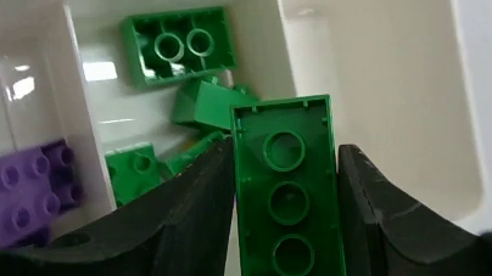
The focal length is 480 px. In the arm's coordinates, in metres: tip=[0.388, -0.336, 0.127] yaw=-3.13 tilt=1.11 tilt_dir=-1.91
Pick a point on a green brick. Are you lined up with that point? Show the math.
Green brick: pixel (292, 265)
Going straight down, the gripper lands at: (294, 153)
Gap right in the picture ≈ -0.005 m
Gap up in the picture ≈ -0.033 m
Picture right, in the arm's axes = (cos(yaw), sin(yaw)) = (cos(-3.13), sin(-3.13)) = (-1.000, -0.012)
Picture up, in the arm's axes = (-sin(yaw), cos(yaw)) = (0.012, -1.000)
Move = gap right · picture right + gap up · picture up = -0.005 · (-1.000, -0.012) + (-0.033) · (0.012, -1.000) = (0.005, 0.033) m
Target = tip + move = (0.388, -0.336) + (0.005, 0.033) = (0.393, -0.303) m
Length of the move = √(0.005² + 0.033²) = 0.033 m
Lined up (within 0.02 m)? 0.033 ≥ 0.02, so no
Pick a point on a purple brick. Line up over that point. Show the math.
Purple brick: pixel (3, 201)
Going straight down, the gripper lands at: (294, 153)
Gap right in the picture ≈ -0.075 m
Gap up in the picture ≈ -0.017 m
Picture right, in the arm's axes = (cos(yaw), sin(yaw)) = (cos(-3.13), sin(-3.13)) = (-1.000, -0.012)
Picture up, in the arm's axes = (-sin(yaw), cos(yaw)) = (0.012, -1.000)
Move = gap right · picture right + gap up · picture up = -0.075 · (-1.000, -0.012) + (-0.017) · (0.012, -1.000) = (0.075, 0.018) m
Target = tip + move = (0.388, -0.336) + (0.075, 0.018) = (0.463, -0.318) m
Length of the move = √(0.075² + 0.018²) = 0.077 m
Lined up already (within 0.02 m)? 0.077 ≥ 0.02, so no
